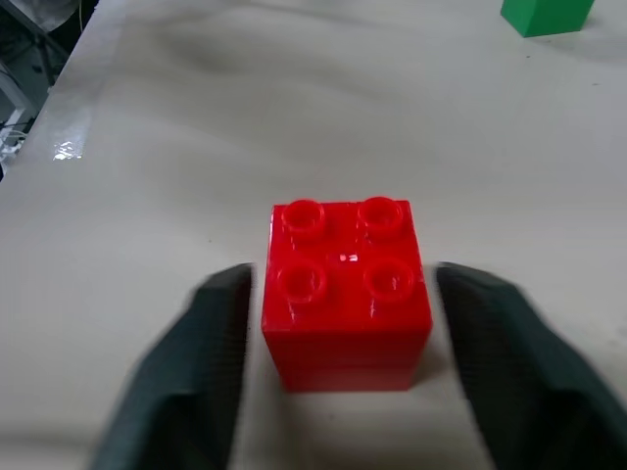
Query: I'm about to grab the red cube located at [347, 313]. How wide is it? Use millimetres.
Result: 32 mm.
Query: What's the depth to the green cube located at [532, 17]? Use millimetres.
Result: 190 mm.
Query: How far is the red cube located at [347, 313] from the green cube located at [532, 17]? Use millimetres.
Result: 197 mm.
